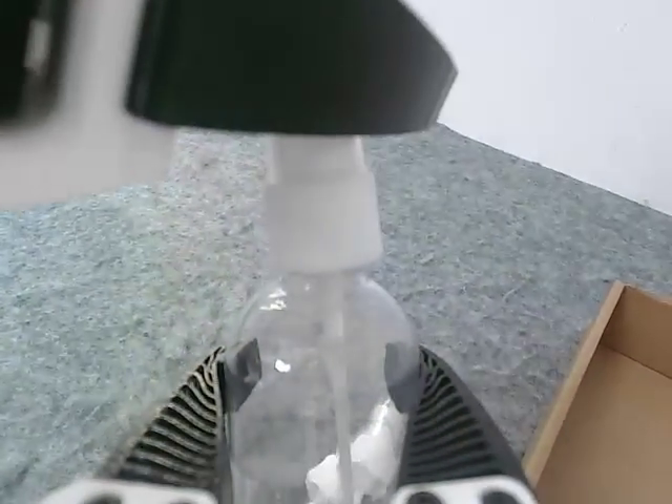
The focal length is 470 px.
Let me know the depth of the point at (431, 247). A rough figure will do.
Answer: Close to 36 centimeters.
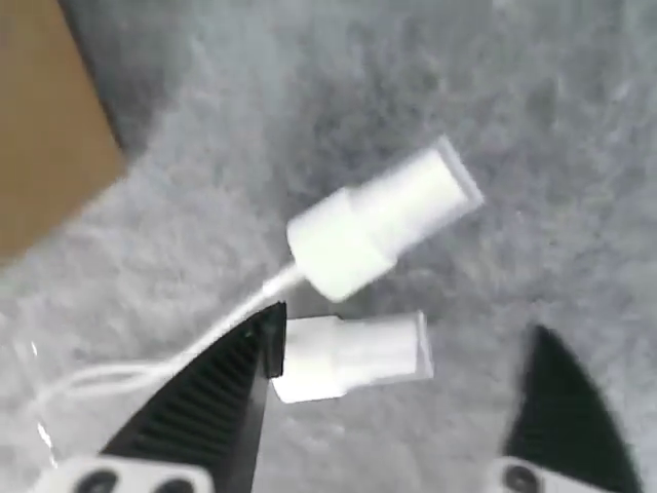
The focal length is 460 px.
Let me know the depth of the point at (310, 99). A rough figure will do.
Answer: Close to 11 centimeters.
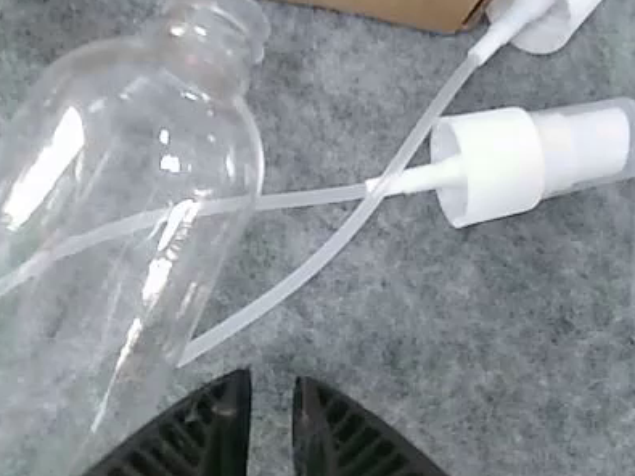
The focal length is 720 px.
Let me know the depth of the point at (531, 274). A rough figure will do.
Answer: Close to 16 centimeters.
